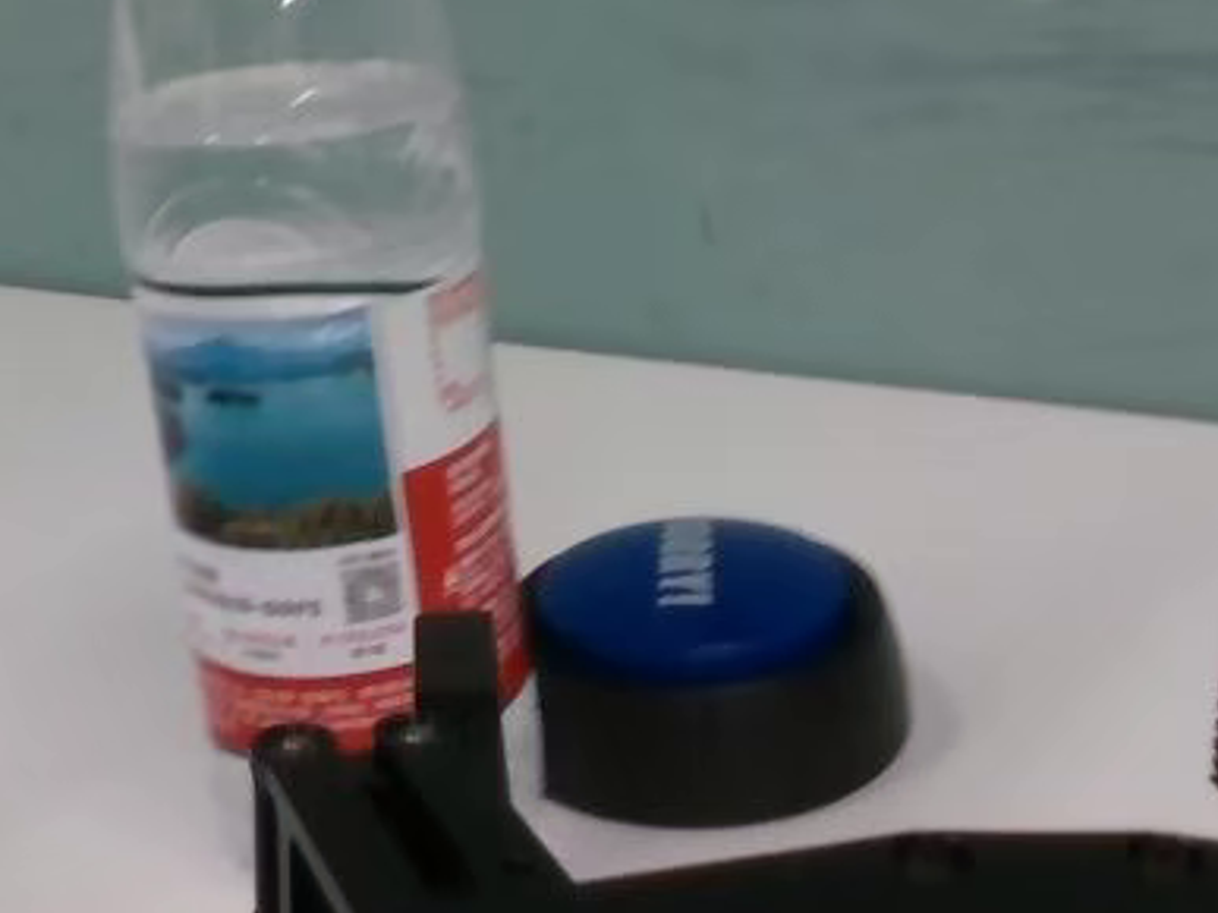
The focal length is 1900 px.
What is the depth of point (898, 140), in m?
0.568
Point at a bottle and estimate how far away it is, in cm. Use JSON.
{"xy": [291, 127], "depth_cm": 30.6}
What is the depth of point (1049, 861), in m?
0.121
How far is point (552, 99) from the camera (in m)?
0.635
